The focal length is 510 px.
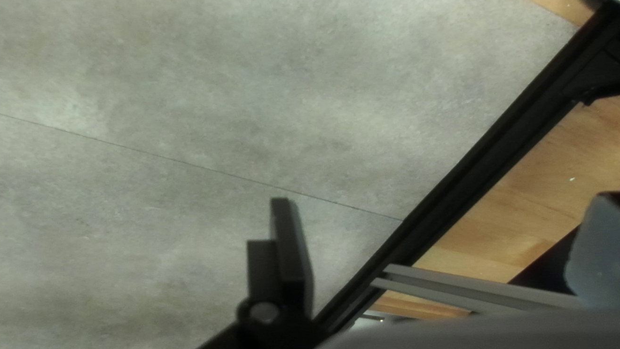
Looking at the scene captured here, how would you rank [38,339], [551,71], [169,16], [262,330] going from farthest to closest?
[38,339]
[551,71]
[169,16]
[262,330]

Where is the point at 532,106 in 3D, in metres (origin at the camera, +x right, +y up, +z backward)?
(0.129, 0.039, -0.317)

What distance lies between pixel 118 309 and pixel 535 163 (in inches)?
13.03

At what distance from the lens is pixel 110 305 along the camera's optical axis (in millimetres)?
385

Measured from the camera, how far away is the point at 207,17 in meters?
0.249

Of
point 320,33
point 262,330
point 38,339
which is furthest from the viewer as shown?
point 38,339

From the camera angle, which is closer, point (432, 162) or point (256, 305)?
point (256, 305)

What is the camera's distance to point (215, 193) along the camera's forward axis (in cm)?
32.7

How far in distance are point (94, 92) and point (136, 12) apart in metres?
0.051

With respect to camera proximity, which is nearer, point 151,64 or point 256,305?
point 256,305

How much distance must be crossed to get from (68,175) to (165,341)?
206 mm

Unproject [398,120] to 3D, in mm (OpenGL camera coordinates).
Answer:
(52, 32, -317)

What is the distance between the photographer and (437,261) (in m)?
0.435

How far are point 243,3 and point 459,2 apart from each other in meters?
0.111

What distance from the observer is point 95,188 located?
0.304 meters

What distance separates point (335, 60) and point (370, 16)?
0.092 feet

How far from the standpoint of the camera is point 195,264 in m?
0.372

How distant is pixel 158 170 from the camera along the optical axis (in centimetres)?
30.5

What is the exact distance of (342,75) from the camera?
0.288m

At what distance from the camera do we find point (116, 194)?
1.021 ft

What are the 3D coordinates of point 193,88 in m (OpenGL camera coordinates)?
(-0.063, 0.047, -0.273)

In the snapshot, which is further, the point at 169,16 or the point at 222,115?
the point at 222,115

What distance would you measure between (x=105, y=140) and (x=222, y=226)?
10.3 centimetres
